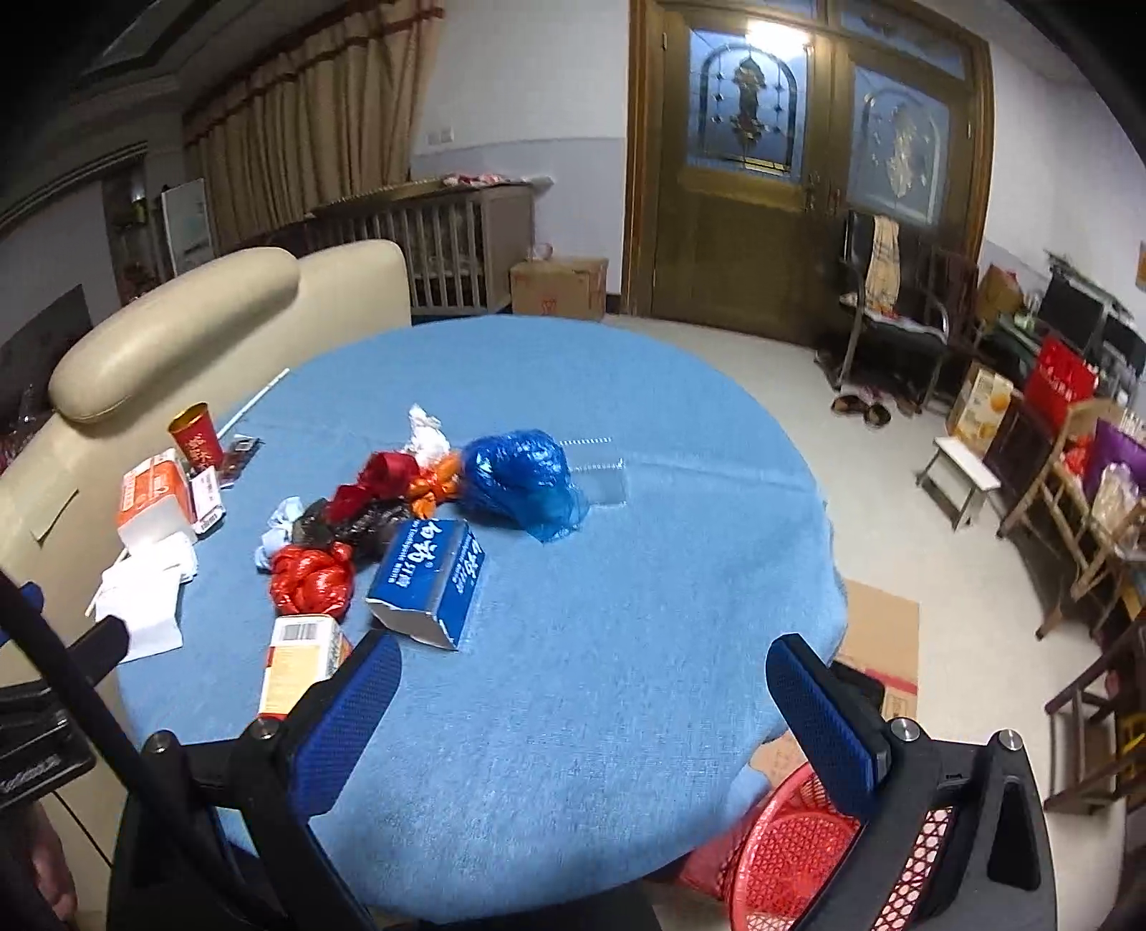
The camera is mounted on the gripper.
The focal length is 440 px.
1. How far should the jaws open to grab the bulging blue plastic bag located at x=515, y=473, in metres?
roughly 0.074 metres
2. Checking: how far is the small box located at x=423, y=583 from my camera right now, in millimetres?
The camera is 281 millimetres from the small box located at x=423, y=583.
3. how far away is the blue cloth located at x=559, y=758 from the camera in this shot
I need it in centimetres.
It's roughly 23.4 centimetres from the lens.
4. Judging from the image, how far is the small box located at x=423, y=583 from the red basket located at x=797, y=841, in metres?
Roughly 0.380 metres.
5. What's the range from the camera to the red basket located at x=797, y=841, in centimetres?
Roughly 26.2 centimetres.
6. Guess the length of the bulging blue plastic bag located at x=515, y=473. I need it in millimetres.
That's around 115 millimetres.
